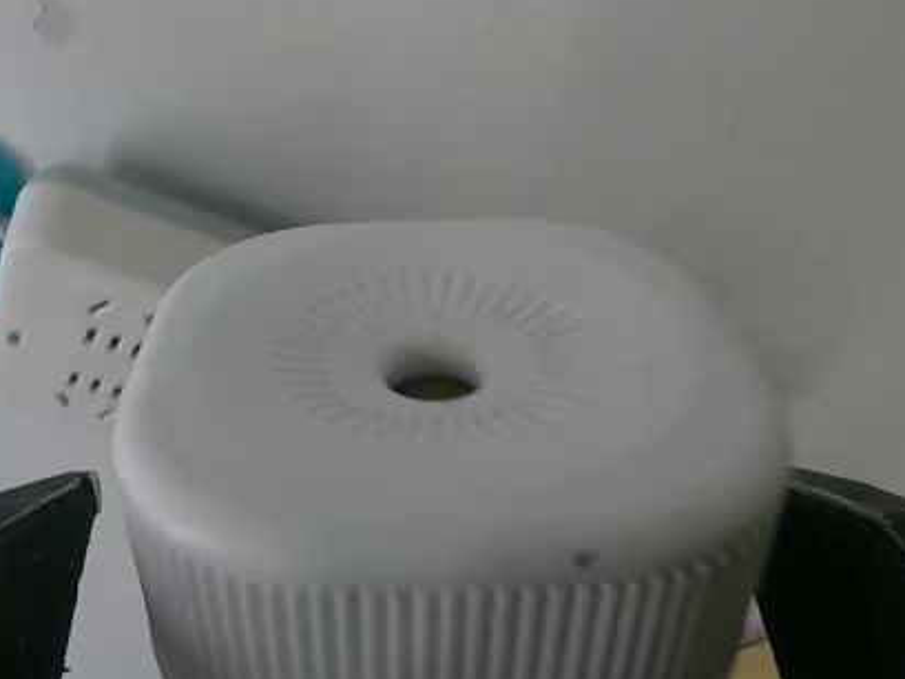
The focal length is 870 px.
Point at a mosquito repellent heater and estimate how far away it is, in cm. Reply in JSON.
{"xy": [445, 518], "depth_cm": 6.3}
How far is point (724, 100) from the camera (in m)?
0.191
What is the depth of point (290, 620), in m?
0.064
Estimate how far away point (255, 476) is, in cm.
6.7
